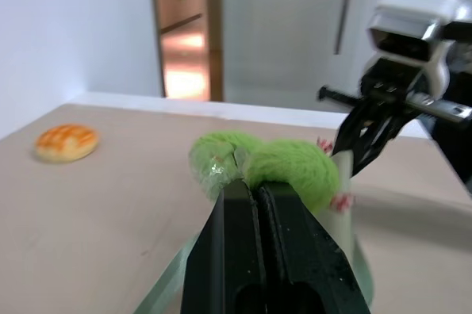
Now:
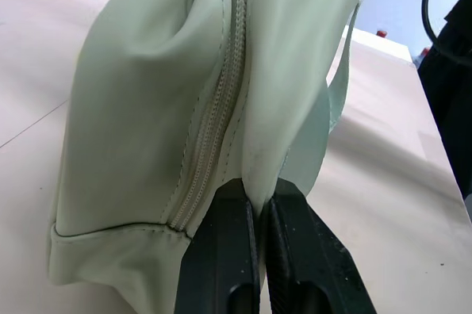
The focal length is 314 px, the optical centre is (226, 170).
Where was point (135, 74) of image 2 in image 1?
out of view
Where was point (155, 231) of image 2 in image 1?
out of view
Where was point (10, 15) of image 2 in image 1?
[46, 221]
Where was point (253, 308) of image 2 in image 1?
on the gripper
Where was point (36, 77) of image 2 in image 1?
[77, 295]
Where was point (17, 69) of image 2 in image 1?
[60, 290]
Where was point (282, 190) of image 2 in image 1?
on the gripper
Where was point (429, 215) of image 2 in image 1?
out of view
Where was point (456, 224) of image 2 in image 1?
out of view
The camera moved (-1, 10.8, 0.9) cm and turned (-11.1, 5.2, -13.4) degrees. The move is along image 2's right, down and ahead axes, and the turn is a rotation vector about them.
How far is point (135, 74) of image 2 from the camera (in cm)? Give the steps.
Same point in image 1: out of view, so can't triangulate
Depth by eye ≈ 8.9 cm
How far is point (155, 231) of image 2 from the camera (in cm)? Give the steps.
Same point in image 1: out of view, so can't triangulate
Depth by eye ≈ 11.7 cm
